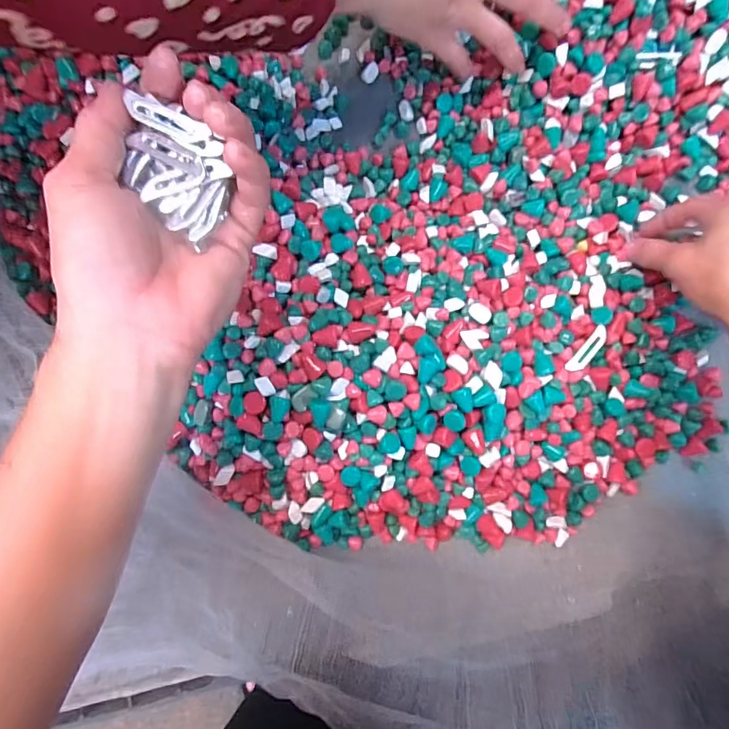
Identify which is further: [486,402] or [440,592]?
[440,592]

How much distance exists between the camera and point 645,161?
37.2cm

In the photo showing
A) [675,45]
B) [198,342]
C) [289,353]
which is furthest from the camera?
[675,45]

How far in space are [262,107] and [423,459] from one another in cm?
29.3

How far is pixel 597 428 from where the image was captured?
0.349 m

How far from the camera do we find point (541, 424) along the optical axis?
1.108 ft

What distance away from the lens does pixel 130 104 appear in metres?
0.196

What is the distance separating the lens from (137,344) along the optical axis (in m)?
0.181

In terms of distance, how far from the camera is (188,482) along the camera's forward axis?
321 millimetres

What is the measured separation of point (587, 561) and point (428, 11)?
39.6 cm

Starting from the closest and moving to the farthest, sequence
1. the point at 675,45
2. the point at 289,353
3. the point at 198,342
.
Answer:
the point at 198,342
the point at 289,353
the point at 675,45

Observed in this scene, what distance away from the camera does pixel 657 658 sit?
12.73 inches

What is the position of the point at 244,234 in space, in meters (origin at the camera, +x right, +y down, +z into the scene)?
(-0.053, -0.058, 0.213)

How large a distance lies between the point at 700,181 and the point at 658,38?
10.8 cm

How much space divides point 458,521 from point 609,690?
0.137 metres

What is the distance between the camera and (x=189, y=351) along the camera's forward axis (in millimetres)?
193

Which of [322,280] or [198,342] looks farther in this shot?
[322,280]

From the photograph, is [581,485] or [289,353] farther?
[581,485]

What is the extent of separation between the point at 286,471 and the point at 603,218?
30.0 cm

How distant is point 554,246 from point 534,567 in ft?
0.789

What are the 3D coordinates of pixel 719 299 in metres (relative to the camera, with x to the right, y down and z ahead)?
(0.204, -0.038, 0.276)

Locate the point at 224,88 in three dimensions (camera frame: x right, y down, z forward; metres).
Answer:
(-0.107, -0.213, 0.369)

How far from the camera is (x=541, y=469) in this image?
34.9cm
